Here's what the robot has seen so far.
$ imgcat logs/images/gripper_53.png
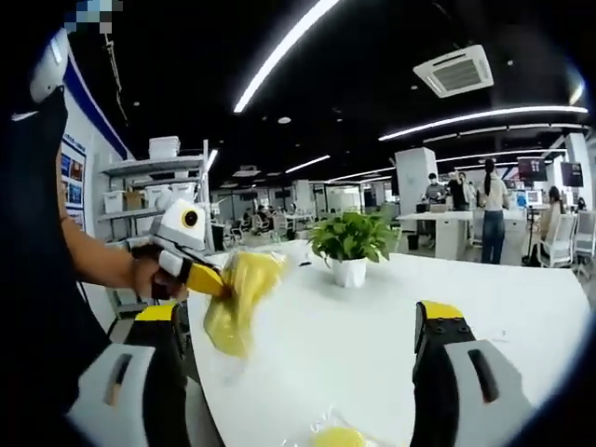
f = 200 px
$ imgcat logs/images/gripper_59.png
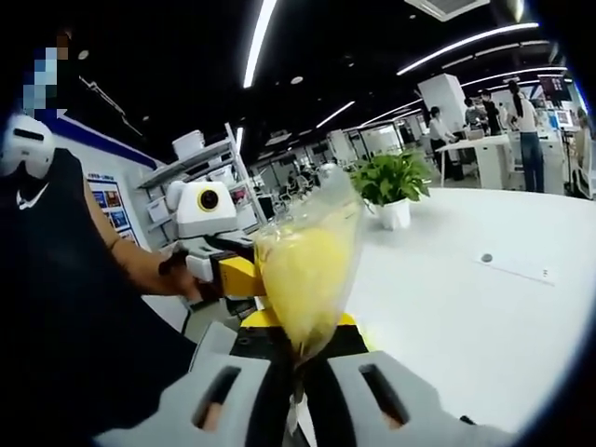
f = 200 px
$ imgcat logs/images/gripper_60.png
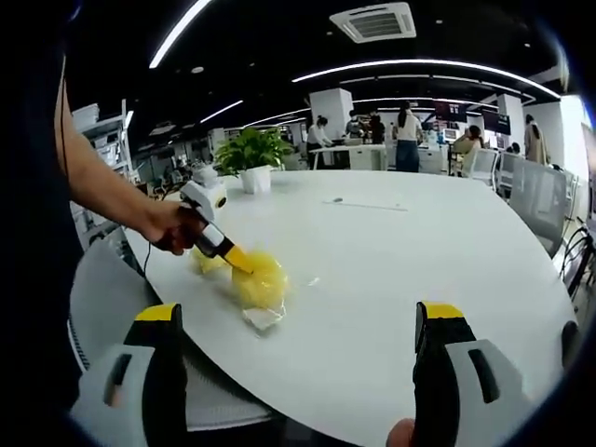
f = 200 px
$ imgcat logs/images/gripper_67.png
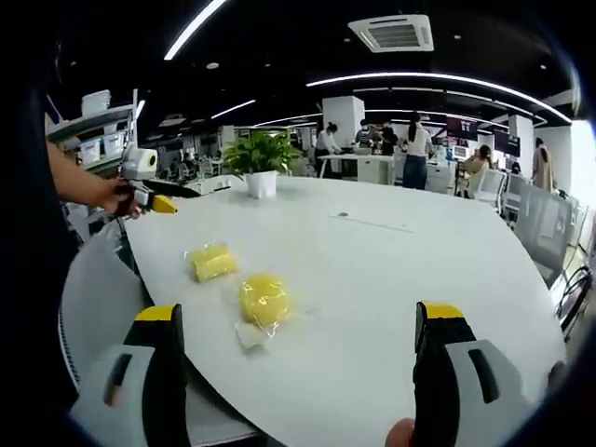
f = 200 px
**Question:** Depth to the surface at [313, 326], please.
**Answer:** Depth: 0.8 ft.

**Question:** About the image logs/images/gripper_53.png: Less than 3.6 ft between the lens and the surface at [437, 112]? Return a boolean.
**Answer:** False

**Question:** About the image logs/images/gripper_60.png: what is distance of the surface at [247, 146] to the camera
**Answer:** About 2.6 ft from the camera.

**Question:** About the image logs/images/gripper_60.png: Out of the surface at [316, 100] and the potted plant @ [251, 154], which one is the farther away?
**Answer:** The surface at [316, 100] is the farther one.

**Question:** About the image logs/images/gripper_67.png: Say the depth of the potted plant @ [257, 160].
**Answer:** Depth: 2.8 ft.

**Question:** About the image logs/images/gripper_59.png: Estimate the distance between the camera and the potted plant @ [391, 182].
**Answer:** Looks like 2.2 ft.

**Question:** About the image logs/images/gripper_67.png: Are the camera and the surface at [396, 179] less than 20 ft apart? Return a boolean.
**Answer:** True

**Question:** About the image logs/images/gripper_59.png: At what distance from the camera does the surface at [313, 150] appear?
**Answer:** It's 18.7 ft away.

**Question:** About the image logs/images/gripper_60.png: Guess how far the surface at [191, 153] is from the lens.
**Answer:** The surface at [191, 153] sits about 17.3 ft away.

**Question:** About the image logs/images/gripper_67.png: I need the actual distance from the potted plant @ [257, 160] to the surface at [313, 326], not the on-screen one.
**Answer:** Estimated: 2.5 ft.

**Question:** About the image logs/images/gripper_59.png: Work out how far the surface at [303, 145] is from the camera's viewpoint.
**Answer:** Estimated at 18.6 ft.

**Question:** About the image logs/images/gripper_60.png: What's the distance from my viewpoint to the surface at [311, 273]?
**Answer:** Estimated at 1.1 ft.

